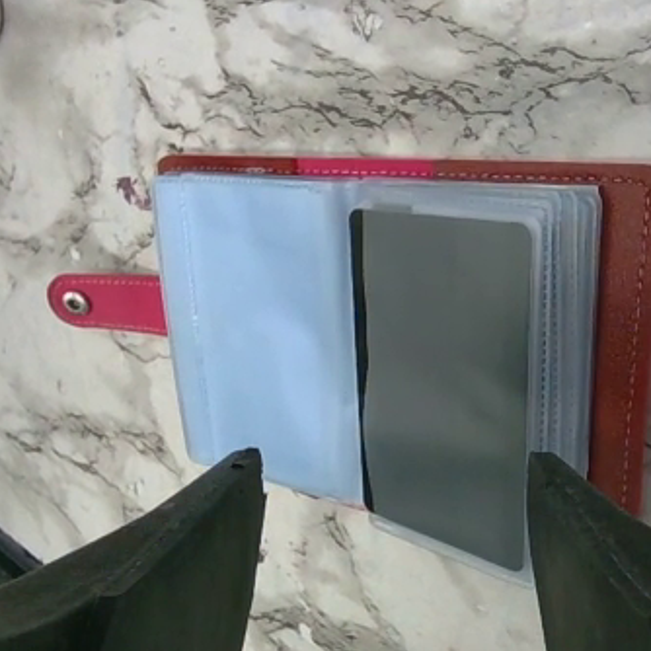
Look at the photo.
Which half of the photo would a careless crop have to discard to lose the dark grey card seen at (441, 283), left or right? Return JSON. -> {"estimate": "right"}
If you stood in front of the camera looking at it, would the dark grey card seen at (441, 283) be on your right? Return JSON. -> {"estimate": "no"}
